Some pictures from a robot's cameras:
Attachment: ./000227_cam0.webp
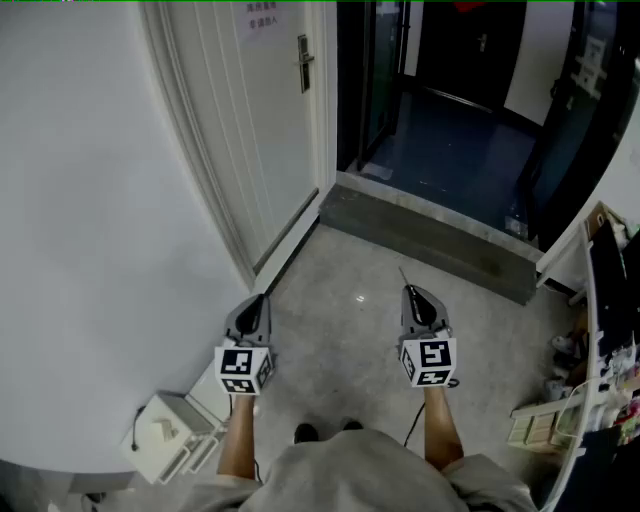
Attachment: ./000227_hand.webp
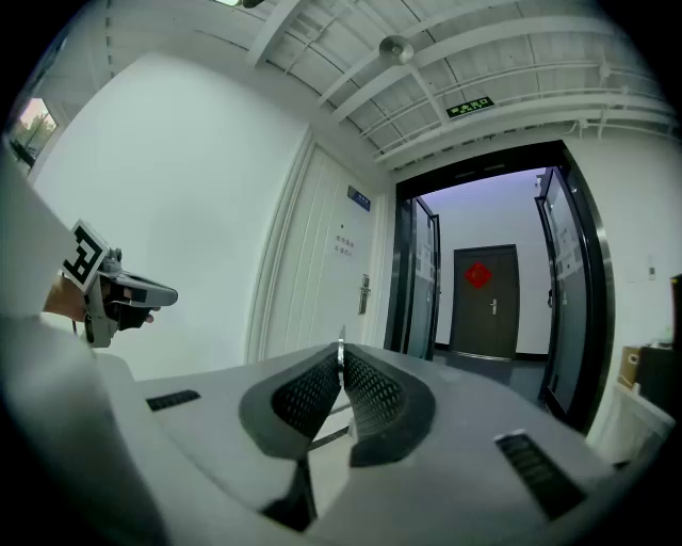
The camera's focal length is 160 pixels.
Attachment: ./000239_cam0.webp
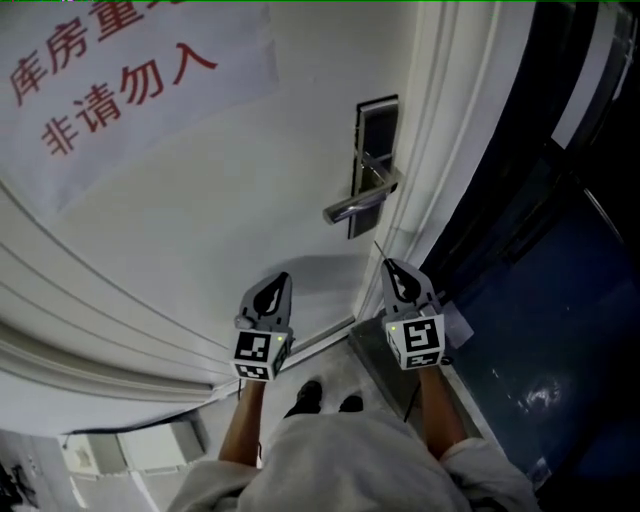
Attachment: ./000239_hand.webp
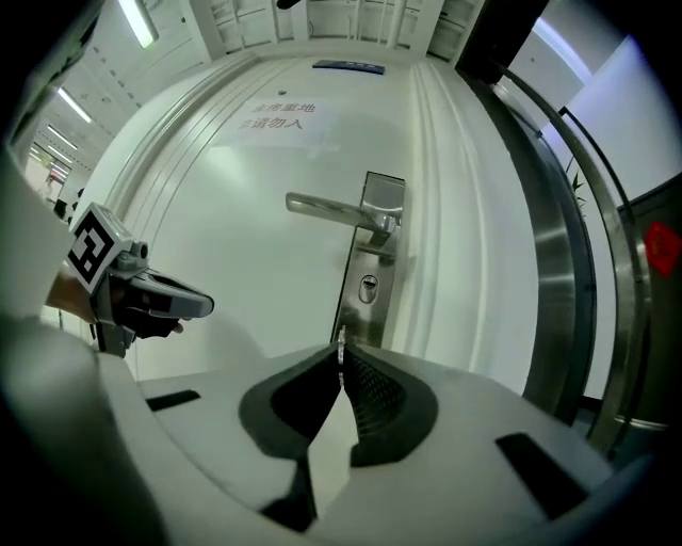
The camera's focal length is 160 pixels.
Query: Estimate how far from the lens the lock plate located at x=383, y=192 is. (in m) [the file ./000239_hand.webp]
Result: 0.25 meters
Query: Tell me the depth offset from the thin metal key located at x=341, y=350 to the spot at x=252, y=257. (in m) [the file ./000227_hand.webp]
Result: 0.62 meters
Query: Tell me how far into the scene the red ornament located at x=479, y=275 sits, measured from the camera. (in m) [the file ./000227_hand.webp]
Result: 2.83 meters
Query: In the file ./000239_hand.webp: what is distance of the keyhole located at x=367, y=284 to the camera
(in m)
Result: 0.21 meters
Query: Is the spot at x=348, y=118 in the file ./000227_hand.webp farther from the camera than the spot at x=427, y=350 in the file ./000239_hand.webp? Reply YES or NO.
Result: YES
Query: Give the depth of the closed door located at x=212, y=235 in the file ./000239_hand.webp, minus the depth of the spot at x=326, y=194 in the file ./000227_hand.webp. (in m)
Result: -0.88 meters
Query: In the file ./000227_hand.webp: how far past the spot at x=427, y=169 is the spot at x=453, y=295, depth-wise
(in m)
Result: 1.63 meters
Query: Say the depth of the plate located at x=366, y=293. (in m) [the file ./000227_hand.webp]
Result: 1.35 meters
